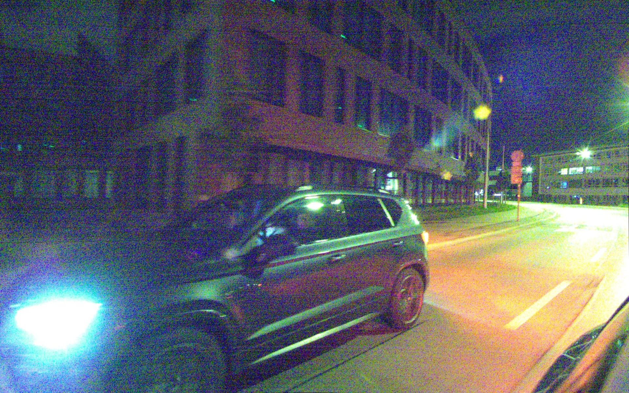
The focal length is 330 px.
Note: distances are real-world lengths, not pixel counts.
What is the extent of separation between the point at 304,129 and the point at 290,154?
2.30 meters

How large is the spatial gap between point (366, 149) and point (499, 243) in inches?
394

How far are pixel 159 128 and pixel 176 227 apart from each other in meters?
16.2

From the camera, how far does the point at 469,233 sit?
11419mm

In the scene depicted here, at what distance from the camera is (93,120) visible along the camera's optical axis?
173ft

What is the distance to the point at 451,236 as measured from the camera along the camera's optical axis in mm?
10537

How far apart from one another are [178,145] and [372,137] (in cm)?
1080

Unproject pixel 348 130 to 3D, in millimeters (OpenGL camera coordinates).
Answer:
(2077, 3263, -17811)

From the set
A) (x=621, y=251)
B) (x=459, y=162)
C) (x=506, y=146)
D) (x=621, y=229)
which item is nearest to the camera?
(x=621, y=251)

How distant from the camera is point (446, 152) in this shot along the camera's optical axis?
28.1 metres

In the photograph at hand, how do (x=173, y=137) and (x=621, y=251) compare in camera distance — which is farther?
(x=173, y=137)

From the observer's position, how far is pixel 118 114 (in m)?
25.8

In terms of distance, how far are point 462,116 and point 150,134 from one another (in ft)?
88.9

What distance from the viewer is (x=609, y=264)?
23.8 feet

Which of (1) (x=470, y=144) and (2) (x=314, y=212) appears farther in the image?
(1) (x=470, y=144)

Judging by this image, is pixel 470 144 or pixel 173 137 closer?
pixel 173 137

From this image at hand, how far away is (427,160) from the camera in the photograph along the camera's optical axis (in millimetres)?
24990

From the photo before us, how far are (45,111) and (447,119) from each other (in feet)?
164

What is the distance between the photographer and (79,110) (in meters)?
47.1

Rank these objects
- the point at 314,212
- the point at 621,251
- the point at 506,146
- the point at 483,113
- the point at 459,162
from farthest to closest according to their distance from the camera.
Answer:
1. the point at 506,146
2. the point at 483,113
3. the point at 459,162
4. the point at 621,251
5. the point at 314,212

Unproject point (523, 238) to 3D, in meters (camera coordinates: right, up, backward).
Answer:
(7.49, -1.55, -11.43)

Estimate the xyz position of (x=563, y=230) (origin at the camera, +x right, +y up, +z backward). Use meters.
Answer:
(11.27, -1.60, -14.47)

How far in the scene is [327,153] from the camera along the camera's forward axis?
19.3 metres
